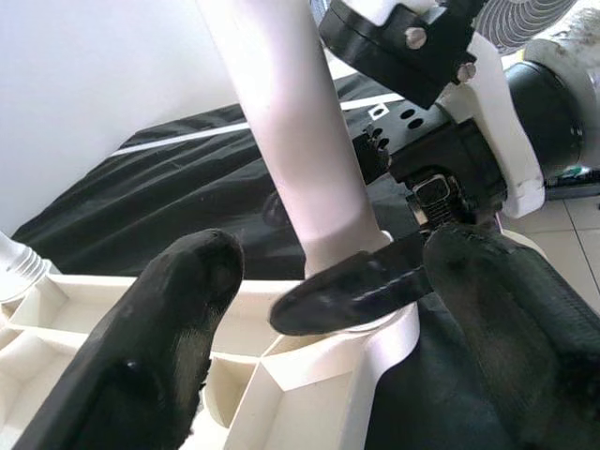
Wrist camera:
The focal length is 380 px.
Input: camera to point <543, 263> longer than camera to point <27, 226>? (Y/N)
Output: N.
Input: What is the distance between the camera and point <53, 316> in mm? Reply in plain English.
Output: 323 mm.
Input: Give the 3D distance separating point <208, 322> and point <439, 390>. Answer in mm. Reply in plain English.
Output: Looks like 154 mm.
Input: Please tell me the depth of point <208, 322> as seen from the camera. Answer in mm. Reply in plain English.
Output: 79 mm or so.
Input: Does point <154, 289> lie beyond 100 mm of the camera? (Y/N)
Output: N.
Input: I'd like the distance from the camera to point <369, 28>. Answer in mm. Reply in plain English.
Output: That's 115 mm.
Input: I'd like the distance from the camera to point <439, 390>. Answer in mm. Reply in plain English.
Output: It's about 190 mm away.
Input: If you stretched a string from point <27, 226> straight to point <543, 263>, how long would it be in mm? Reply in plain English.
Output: My estimate is 703 mm.
